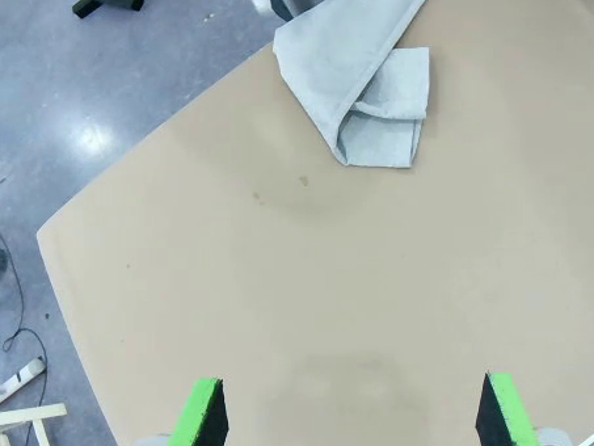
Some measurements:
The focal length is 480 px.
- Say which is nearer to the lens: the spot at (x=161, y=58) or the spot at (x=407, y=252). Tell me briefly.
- The spot at (x=407, y=252), it seems.
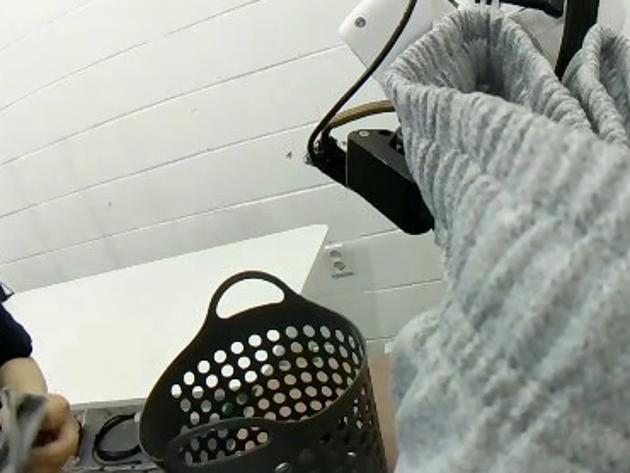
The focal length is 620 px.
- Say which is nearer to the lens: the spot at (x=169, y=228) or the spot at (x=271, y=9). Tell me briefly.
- The spot at (x=271, y=9), it seems.
